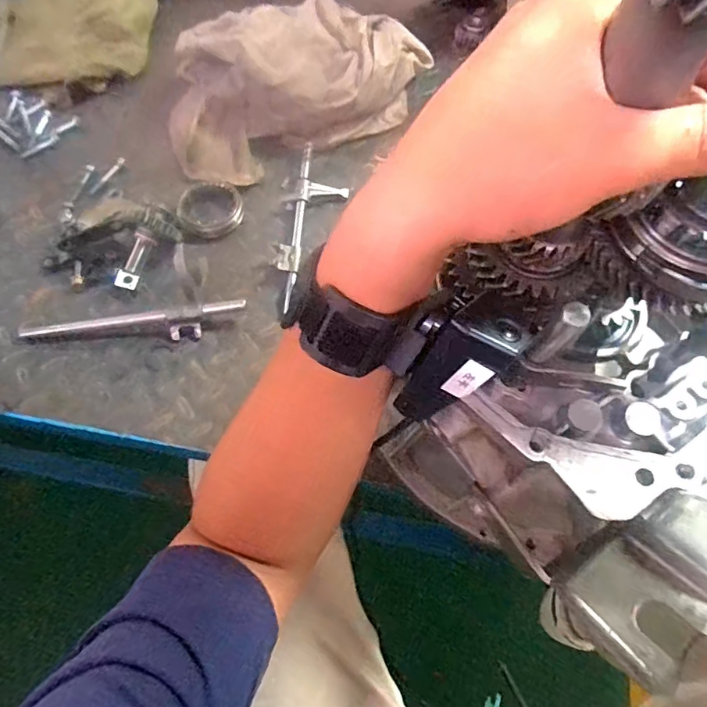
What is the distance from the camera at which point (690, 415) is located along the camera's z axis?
0.285 m

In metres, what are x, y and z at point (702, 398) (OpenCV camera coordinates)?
(0.197, 0.025, 0.288)

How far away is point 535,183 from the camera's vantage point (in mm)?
163

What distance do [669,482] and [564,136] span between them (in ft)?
0.645

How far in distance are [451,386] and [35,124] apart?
62.2 cm

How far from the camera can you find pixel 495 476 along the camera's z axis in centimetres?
30.8

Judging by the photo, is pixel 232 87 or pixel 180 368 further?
pixel 232 87

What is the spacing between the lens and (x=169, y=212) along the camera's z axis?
51.3cm

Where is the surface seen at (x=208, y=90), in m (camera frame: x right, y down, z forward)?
(-0.162, -0.293, 0.554)

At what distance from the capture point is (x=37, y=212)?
0.546 metres

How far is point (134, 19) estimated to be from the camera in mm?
599

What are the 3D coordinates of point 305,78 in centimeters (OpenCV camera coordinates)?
(-5.2, -29.6, 53.7)

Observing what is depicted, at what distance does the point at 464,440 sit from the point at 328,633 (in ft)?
0.609

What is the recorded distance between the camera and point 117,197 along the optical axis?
0.543 metres

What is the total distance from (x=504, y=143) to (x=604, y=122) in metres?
0.030

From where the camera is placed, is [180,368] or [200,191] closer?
[180,368]

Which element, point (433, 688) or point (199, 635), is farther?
point (433, 688)

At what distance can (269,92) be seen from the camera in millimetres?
539

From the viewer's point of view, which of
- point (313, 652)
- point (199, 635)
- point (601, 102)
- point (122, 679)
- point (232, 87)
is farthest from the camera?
point (232, 87)

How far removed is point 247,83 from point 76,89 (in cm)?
22.0

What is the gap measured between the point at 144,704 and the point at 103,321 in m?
0.355

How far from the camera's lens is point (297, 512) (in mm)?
290

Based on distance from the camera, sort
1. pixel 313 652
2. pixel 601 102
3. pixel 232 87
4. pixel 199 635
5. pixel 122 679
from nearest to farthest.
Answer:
1. pixel 601 102
2. pixel 122 679
3. pixel 199 635
4. pixel 313 652
5. pixel 232 87
